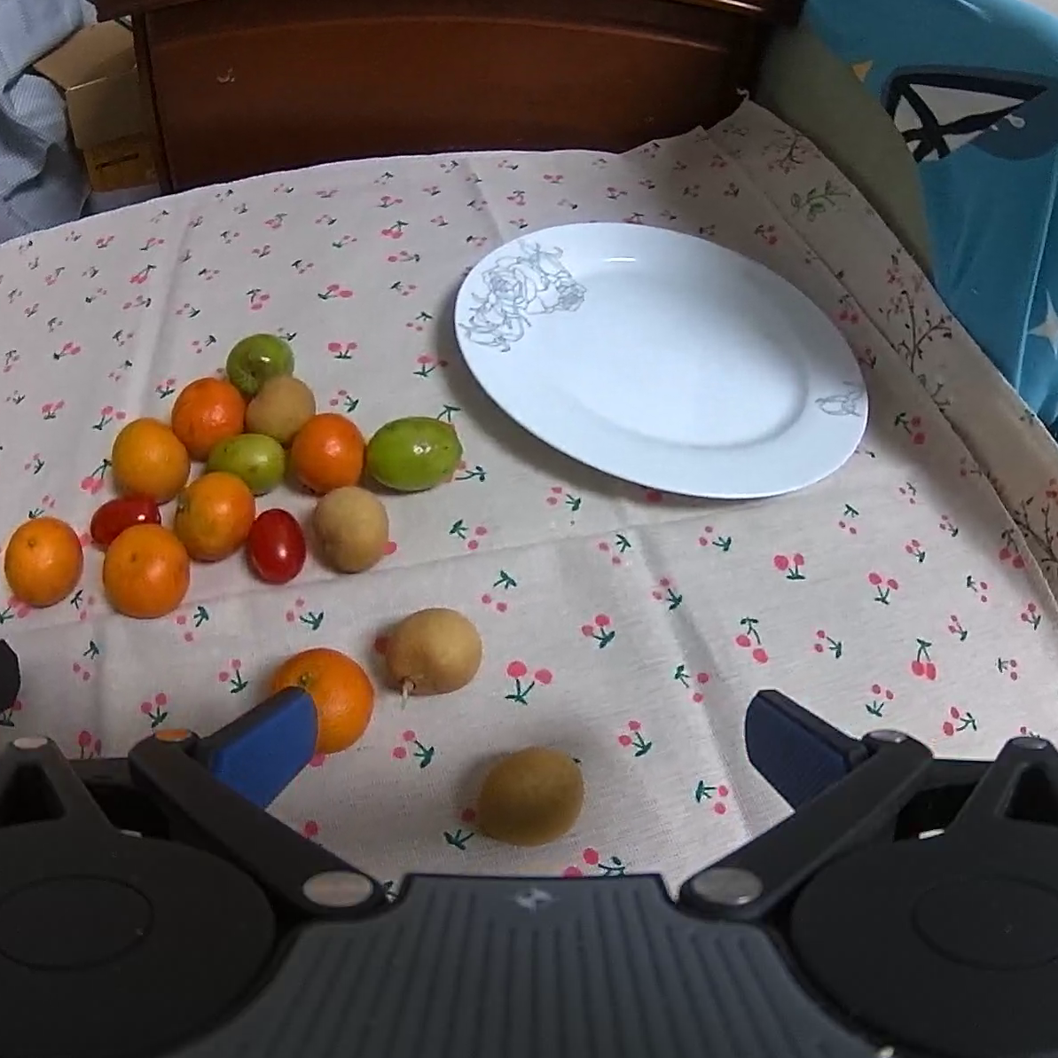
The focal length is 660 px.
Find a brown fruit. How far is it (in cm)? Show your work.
Position in the image: (532, 794)
Opposite edges: (479, 796), (583, 796)
Apparent size = 583 - 479 = 104 px
Physical size ≈ 2.9 cm
Distance from the camera = focal length · physical size / apparent size = 660 · 2.9 / 104 = 18.4 cm
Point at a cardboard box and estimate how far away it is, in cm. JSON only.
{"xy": [94, 69], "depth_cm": 45.2}
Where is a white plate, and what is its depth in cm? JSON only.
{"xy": [651, 353], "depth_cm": 30.9}
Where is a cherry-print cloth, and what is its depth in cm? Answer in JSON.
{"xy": [946, 589], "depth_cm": 25.1}
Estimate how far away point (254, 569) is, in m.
0.22
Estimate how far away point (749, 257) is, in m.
0.37
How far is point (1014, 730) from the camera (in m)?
0.21
